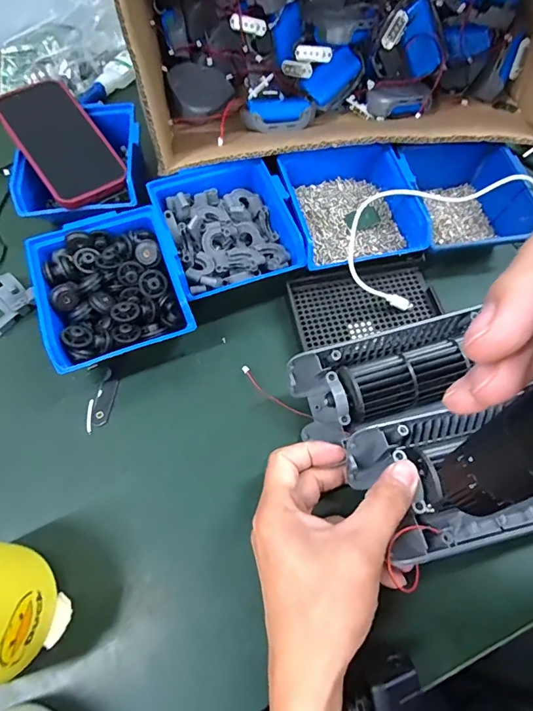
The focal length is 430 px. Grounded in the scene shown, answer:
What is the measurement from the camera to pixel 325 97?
0.485 m

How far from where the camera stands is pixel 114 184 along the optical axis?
0.424 meters

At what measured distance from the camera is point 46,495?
1.112ft

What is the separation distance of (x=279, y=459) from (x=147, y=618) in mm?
151

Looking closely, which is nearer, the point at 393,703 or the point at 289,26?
the point at 393,703

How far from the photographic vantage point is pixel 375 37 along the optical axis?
1.588 ft

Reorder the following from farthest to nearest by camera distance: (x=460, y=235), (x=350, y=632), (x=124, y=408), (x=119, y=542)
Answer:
(x=460, y=235), (x=124, y=408), (x=119, y=542), (x=350, y=632)

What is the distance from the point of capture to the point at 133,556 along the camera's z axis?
1.084 ft

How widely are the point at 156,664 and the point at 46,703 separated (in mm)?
71

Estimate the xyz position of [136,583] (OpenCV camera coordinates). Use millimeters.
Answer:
(-97, 169, 322)

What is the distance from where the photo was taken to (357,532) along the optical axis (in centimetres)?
24.8

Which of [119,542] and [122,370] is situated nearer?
[119,542]

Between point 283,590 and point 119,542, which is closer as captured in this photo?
point 283,590

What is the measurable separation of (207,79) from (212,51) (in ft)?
0.095

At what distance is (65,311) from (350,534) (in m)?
0.290

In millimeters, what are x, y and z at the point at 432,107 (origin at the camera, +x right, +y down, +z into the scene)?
(195, -291, 507)

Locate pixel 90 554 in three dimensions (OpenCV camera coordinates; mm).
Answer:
(-133, 150, 327)

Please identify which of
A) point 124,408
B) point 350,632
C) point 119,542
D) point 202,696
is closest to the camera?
point 350,632

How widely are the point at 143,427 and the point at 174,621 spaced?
149mm

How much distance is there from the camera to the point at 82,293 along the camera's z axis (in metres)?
0.376

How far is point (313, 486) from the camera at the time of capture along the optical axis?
311 millimetres

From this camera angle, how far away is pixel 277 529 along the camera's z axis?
264 mm

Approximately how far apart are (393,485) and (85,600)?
236 millimetres
